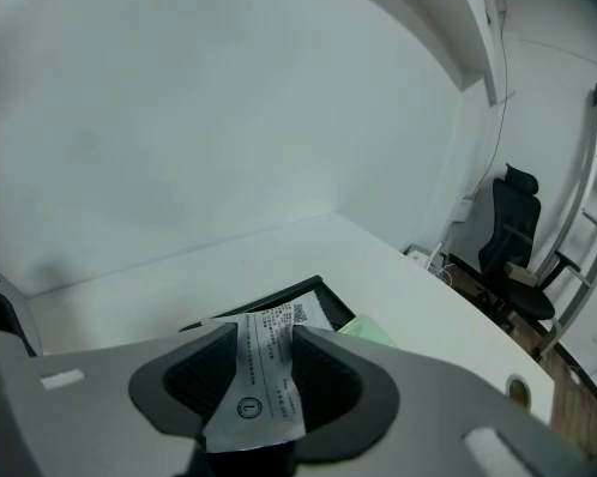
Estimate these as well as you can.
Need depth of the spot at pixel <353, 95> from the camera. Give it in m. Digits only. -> 0.338
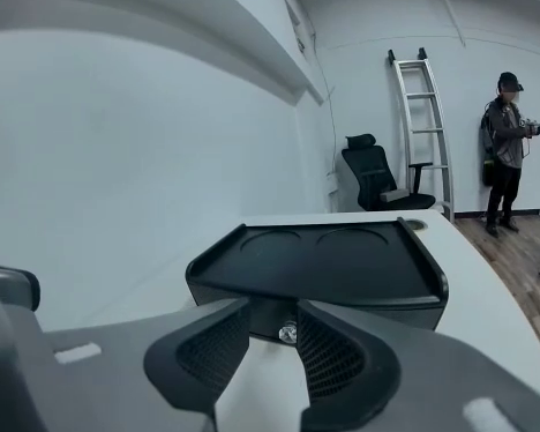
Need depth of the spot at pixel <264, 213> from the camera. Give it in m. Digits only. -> 0.795
